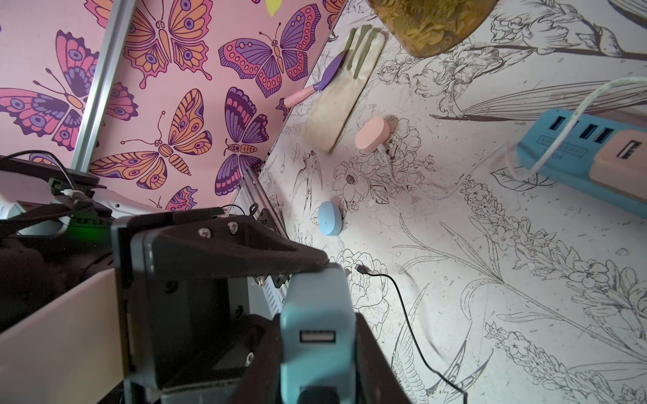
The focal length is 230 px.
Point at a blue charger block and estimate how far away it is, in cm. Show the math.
Pixel: (317, 316)
Endpoints: (281, 333), (355, 333)
Size in the image = 355 − 281 = 74 px
Physical size ≈ 2.4 cm
Depth = focal length × physical size ÷ size in the image = 230 × 2.4 ÷ 74 = 7.5 cm
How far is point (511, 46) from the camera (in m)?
0.278
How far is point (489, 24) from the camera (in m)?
0.303
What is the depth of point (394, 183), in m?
0.349
